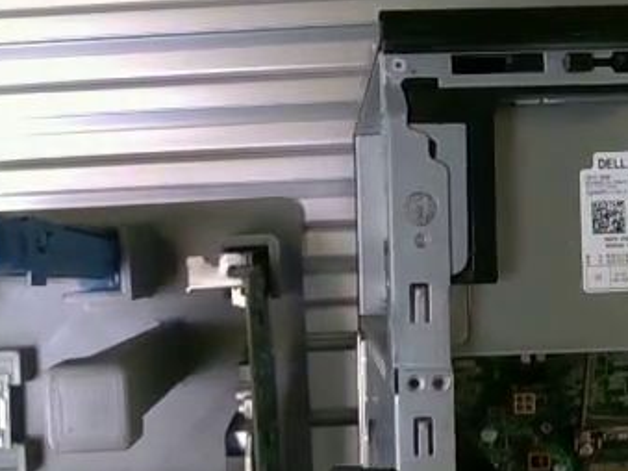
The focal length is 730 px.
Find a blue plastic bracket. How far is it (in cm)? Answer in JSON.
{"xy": [36, 247], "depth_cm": 24.7}
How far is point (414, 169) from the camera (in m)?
0.207
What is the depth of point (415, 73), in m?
0.212
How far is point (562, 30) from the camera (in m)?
0.211
